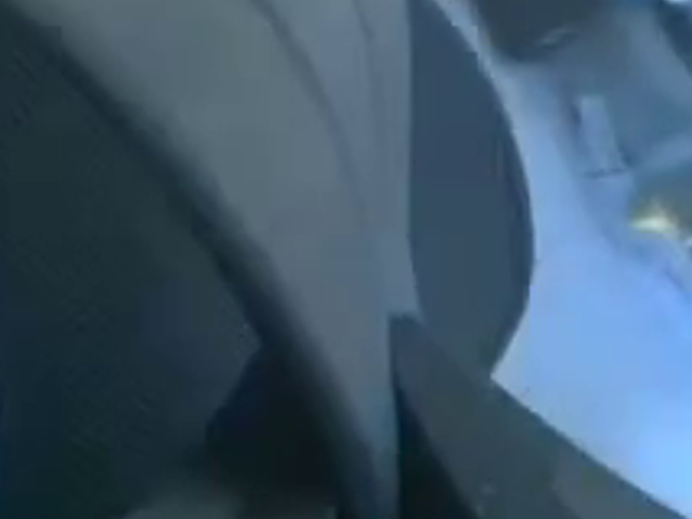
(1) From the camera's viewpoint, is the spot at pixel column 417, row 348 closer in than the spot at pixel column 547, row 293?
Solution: Yes
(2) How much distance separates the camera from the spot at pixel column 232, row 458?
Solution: 0.07 m
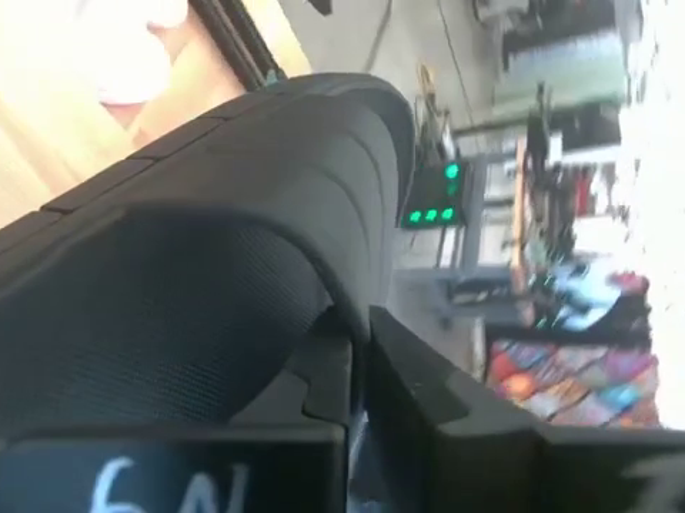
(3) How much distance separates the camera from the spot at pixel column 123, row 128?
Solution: 0.47 m
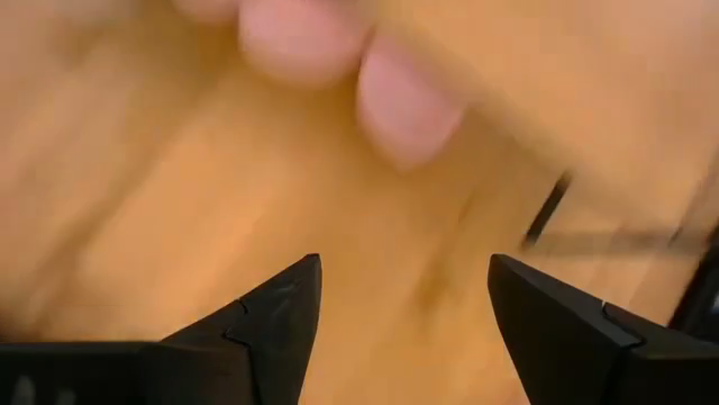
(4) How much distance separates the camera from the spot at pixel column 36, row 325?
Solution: 0.27 m
